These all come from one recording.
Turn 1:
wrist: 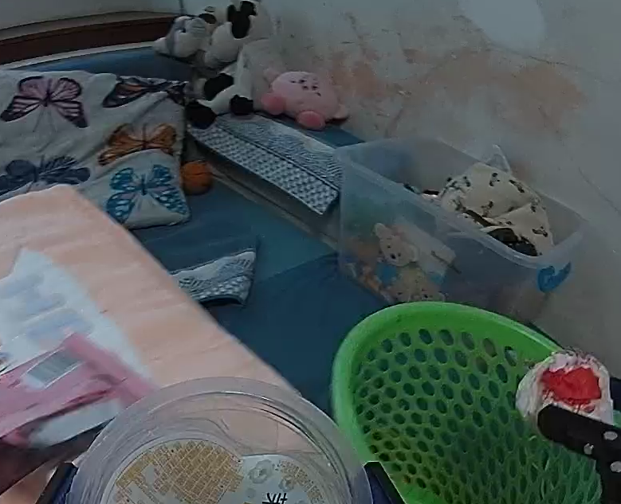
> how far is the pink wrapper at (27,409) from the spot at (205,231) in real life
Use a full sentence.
Taking depth into account, the spot at (205,231) and the pink wrapper at (27,409) are 91.6 cm apart.
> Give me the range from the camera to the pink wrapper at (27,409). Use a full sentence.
The pink wrapper at (27,409) appears at a camera distance of 18.6 cm.
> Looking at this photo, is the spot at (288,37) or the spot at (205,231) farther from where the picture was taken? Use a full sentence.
Between the spot at (205,231) and the spot at (288,37), the one that lies farther from the camera is the spot at (288,37).
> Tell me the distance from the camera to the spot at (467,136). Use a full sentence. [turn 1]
The spot at (467,136) appears at a camera distance of 102.0 cm.
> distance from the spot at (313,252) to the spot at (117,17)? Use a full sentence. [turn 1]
The Euclidean distance from the spot at (313,252) to the spot at (117,17) measures 123.4 cm.
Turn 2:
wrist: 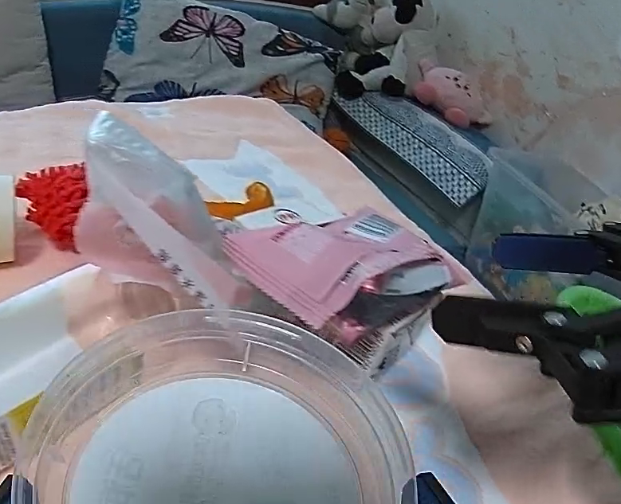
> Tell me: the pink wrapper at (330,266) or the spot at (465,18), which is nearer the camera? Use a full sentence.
Weighing the pink wrapper at (330,266) against the spot at (465,18) for camera distance, the nearer is the pink wrapper at (330,266).
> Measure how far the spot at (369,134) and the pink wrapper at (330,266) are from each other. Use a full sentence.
From the spot at (369,134) to the pink wrapper at (330,266) it is 116.6 cm.
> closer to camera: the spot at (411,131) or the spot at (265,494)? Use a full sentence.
Looking at the spot at (411,131) and the spot at (265,494), what sits nearer the lens is the spot at (265,494).
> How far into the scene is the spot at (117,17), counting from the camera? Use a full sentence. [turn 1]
Relative to the camera, the spot at (117,17) sits at a depth of 158.2 cm.
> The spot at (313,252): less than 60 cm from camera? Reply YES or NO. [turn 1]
NO.
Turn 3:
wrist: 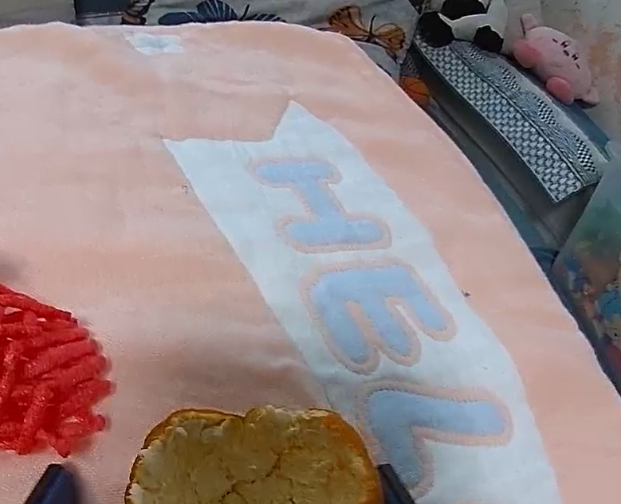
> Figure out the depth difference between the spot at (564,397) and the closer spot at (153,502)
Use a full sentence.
Along the depth axis, the spot at (564,397) lies beyond the spot at (153,502) by 8.8 cm.
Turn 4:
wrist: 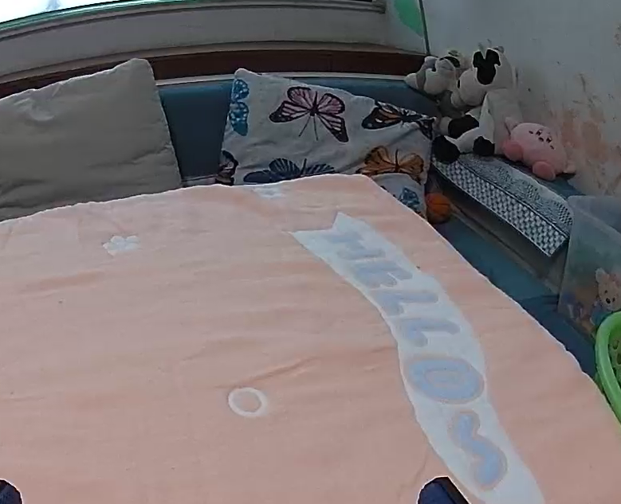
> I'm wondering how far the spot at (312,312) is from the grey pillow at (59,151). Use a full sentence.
The grey pillow at (59,151) and the spot at (312,312) sit about 97.2 cm from each other.
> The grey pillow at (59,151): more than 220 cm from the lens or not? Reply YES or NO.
NO.
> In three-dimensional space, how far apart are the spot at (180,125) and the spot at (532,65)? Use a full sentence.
A string stretched from the spot at (180,125) to the spot at (532,65) would measure 105.0 cm.
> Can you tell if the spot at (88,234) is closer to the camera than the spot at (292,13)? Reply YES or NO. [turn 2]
YES.
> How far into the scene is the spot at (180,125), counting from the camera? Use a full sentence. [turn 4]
By my estimate, the spot at (180,125) is 128.2 cm from the camera.
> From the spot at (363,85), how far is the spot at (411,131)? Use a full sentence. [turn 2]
As the crow flies, the spot at (363,85) to the spot at (411,131) is 21.7 cm.
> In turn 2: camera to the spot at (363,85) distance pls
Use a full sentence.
The spot at (363,85) sits 131.4 cm from the camera.
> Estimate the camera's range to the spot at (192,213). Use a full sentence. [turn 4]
The distance between the lens and the spot at (192,213) is 57.9 cm.
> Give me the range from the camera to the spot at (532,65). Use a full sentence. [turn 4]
The z-distance from the camera to the spot at (532,65) is 130.9 cm.
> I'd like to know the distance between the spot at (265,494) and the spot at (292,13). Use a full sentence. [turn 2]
The distance separating the spot at (265,494) and the spot at (292,13) is roughly 142.4 cm.
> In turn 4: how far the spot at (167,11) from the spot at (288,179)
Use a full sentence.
The spot at (167,11) and the spot at (288,179) are 105.7 cm apart.
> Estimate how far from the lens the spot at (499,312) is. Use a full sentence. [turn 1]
The image puts the spot at (499,312) at a depth of 77.5 cm.
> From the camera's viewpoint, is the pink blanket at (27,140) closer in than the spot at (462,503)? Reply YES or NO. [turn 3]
NO.
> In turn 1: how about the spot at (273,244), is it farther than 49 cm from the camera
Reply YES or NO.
YES.
